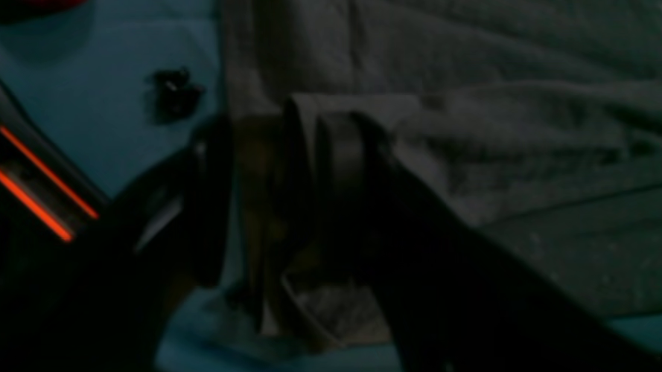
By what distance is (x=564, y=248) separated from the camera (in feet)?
0.692

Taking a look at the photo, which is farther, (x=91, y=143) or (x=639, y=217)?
(x=639, y=217)

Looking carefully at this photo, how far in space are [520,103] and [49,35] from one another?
0.750ft

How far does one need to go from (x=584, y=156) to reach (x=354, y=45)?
4.88 inches

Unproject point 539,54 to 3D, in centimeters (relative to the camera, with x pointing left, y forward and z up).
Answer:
(-10.2, 21.0, 6.5)

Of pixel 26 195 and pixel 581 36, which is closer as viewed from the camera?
pixel 26 195

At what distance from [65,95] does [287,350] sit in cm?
16.2

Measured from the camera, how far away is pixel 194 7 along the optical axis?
18.7 centimetres

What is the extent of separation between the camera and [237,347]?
19.1 cm

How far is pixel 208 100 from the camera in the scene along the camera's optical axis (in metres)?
0.189

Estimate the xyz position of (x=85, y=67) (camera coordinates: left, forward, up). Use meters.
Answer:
(0.118, 0.180, 0.057)

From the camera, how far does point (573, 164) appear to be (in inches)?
8.27

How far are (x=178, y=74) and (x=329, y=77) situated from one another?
0.236 feet

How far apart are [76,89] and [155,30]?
1.87 inches

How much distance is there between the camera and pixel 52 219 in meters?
0.163

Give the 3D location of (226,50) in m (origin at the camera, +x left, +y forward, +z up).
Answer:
(0.051, 0.189, 0.066)

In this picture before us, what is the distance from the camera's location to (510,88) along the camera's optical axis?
205 mm

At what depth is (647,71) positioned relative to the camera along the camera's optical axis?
0.216 metres

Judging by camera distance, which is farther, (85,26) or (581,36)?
(581,36)

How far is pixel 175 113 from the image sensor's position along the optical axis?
186 millimetres

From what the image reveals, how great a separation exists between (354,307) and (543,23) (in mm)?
167
